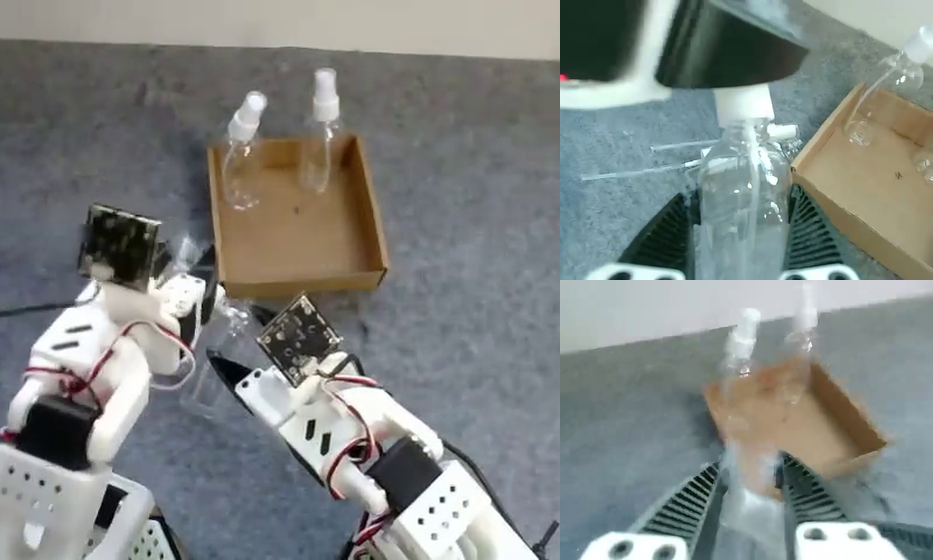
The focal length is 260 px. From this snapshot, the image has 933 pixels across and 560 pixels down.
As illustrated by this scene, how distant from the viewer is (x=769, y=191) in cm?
10.9

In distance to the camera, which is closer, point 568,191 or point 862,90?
point 568,191

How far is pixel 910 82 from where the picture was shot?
0.218 metres

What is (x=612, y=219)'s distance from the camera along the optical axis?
0.712 feet

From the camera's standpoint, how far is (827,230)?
91mm

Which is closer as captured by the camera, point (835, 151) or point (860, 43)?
point (835, 151)

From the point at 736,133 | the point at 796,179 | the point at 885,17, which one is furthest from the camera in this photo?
the point at 885,17

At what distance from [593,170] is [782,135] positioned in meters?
0.182

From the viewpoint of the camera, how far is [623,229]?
8.37 inches

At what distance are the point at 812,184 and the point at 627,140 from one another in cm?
18.7

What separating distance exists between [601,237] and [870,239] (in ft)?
0.686

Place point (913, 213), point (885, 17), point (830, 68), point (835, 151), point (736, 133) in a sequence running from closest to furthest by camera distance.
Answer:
point (736, 133), point (913, 213), point (835, 151), point (830, 68), point (885, 17)

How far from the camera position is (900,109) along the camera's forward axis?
0.279m

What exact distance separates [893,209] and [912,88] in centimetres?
10.8

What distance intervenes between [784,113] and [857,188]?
114mm

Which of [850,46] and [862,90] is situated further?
[850,46]

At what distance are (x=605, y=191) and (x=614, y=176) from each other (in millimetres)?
15

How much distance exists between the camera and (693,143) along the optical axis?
27.1 cm

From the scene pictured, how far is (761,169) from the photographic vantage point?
0.108 metres

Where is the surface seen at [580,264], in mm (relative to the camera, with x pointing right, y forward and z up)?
(-129, 195, -92)

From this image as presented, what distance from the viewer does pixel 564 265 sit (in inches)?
7.60

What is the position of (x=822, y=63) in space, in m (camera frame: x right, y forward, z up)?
(0.099, 0.373, 0.108)

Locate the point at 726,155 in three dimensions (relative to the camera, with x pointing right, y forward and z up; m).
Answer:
(-0.011, 0.111, -0.006)
